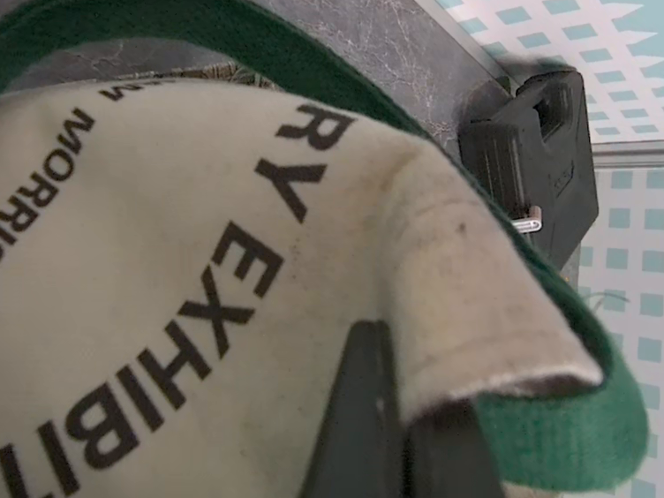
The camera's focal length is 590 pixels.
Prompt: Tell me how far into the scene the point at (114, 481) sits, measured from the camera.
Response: approximately 11.1 cm

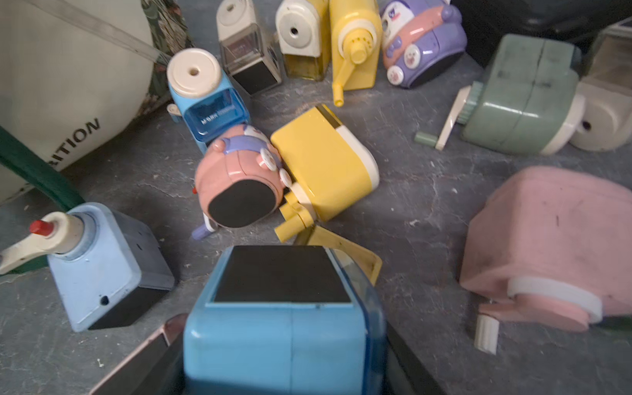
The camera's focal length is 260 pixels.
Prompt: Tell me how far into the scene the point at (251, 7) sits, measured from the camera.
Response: approximately 26.9 cm

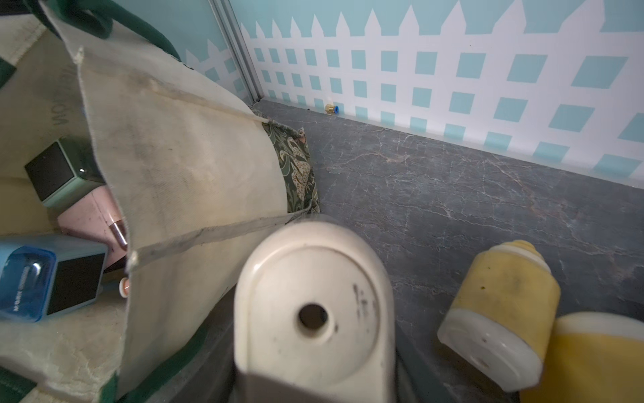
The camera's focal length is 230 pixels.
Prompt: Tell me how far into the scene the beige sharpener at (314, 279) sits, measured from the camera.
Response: approximately 6.5 cm

